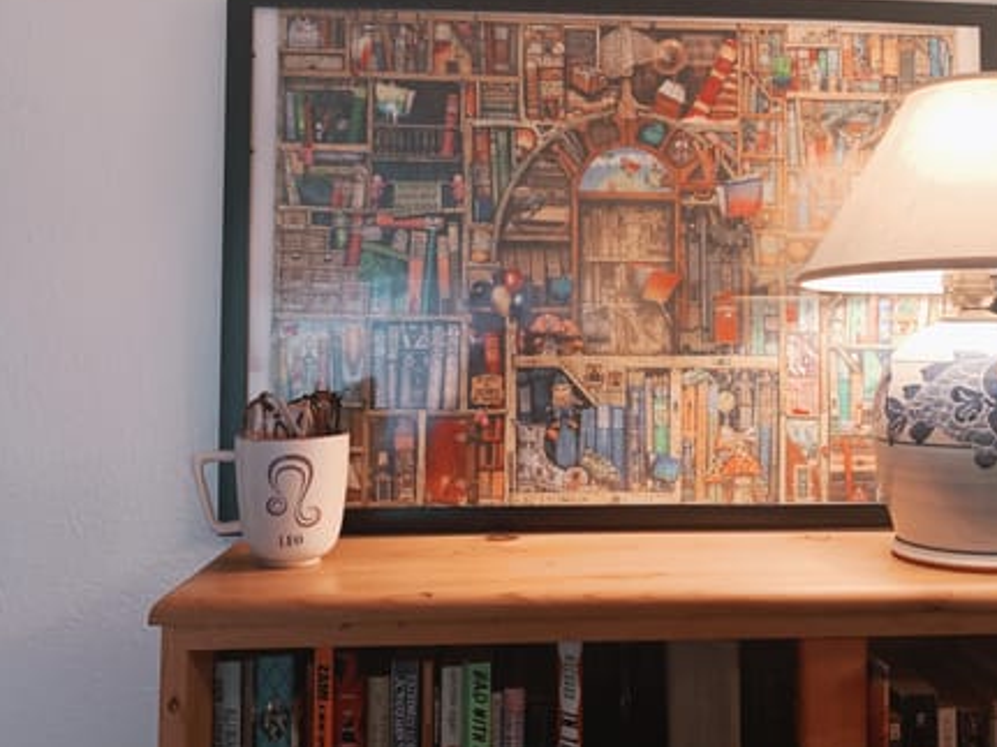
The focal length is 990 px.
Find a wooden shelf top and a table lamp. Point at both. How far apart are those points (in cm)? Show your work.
Wooden shelf top: at (621, 593), depth ≈ 80.9 cm
Table lamp: at (972, 366), depth ≈ 84.1 cm
Gap in the image plane ≈ 35.1 cm
Depth gap = 84.1 - 80.9 = 3.2 cm
Straight-line distance = √(gap in the image plane² + depth gap²) = √(35.1² + 3.2²) = 35.2 cm
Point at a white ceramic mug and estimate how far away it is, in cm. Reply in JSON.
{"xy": [283, 496], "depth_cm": 86.0}
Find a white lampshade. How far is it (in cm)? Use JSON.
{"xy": [981, 200], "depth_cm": 82.9}
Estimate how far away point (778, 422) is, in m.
1.046
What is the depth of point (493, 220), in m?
1.037
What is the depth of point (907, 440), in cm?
85.9
